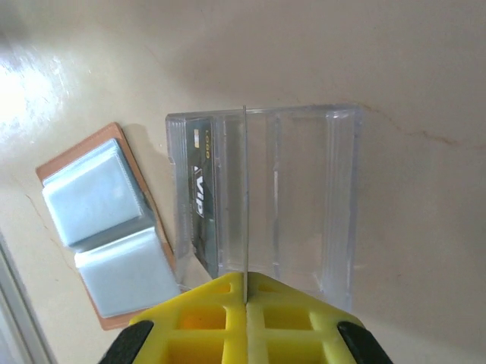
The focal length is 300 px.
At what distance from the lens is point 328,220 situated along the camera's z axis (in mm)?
180

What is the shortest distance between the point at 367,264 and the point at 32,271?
31.9 cm

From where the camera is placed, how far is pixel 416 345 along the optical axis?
17.7 centimetres

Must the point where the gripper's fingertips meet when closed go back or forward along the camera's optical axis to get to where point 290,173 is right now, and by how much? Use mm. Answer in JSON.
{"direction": "forward", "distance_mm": 87}

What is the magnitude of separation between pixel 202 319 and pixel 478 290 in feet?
0.54

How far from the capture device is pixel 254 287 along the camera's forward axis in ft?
0.26

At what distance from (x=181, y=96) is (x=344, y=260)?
0.15 meters

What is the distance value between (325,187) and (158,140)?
12.3cm

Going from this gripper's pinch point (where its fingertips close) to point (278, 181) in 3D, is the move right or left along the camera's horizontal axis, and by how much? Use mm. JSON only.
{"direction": "right", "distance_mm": 21}

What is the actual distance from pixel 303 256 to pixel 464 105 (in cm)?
11.9

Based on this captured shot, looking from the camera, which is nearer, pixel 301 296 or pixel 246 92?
pixel 301 296

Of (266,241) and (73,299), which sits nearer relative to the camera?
(266,241)

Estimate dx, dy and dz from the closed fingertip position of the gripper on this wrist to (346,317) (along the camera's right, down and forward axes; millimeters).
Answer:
(22, -4, -29)

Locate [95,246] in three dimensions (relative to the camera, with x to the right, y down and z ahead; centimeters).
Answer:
(-12.2, 5.4, 24.8)

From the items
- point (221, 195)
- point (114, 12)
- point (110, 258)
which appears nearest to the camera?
point (221, 195)

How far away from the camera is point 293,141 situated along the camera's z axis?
0.18 meters

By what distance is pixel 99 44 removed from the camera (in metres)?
0.22

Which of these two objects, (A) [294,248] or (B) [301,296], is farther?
(A) [294,248]

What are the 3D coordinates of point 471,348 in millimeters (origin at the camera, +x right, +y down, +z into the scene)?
(129, 93, 166)

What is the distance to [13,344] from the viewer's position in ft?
1.06

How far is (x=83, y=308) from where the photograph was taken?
28.3cm

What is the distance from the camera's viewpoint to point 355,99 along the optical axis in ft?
0.54

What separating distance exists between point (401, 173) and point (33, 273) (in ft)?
1.13

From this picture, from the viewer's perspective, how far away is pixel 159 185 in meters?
0.23

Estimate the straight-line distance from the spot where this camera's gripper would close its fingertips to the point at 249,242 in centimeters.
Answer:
10.1

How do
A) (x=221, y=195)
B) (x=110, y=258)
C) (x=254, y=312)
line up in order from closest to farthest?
(x=254, y=312) < (x=221, y=195) < (x=110, y=258)

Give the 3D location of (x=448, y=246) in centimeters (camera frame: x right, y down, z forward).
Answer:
(11.3, 3.6, 16.2)
